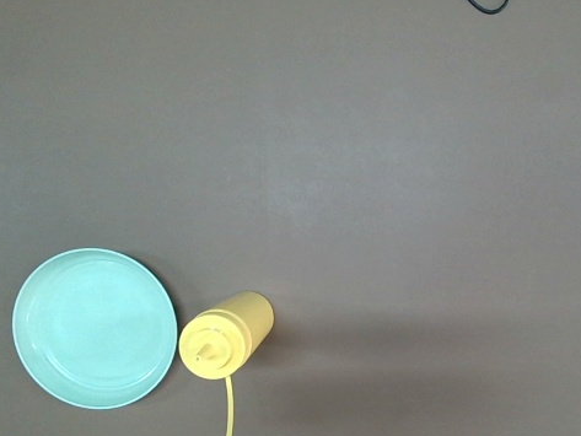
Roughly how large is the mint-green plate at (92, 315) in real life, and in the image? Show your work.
Real size ≈ 19.8 cm
Opposite edges: (12, 328), (176, 328)
Apparent size = 176 − 12 = 164 px
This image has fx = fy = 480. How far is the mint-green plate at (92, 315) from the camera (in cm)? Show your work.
Distance = focal length × real size ÷ apparent size = 480 × 19.8 ÷ 164 = 58.0 cm
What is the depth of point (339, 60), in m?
0.566
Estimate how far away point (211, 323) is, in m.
0.427
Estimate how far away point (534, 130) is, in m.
0.577
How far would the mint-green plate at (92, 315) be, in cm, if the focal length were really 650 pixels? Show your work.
Distance = focal length × real size ÷ apparent size = 650 × 19.8 ÷ 164 = 78.5 cm
